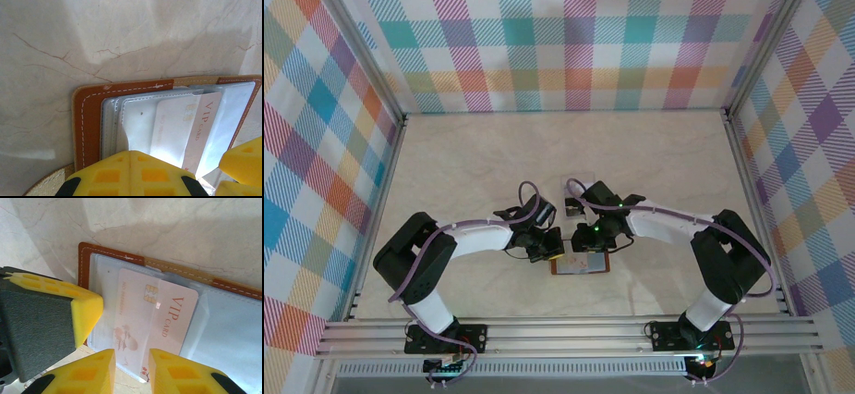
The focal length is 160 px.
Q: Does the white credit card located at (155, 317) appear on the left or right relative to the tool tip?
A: right
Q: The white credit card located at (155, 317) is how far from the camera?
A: around 0.111 m
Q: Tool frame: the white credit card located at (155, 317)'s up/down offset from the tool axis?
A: 0.011 m up
